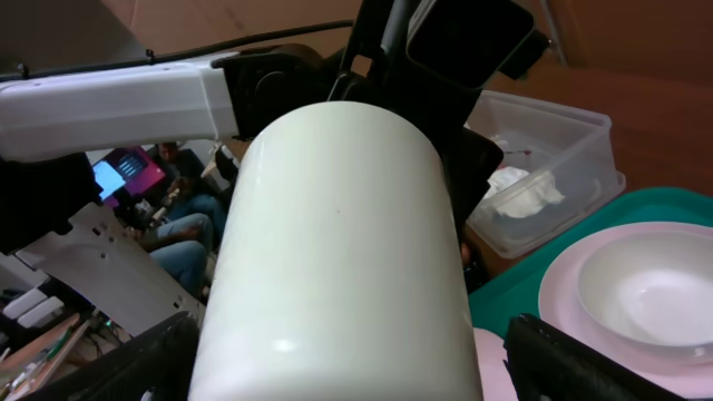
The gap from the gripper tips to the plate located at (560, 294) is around 15 inches.
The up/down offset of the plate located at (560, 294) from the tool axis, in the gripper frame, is 7 inches down.
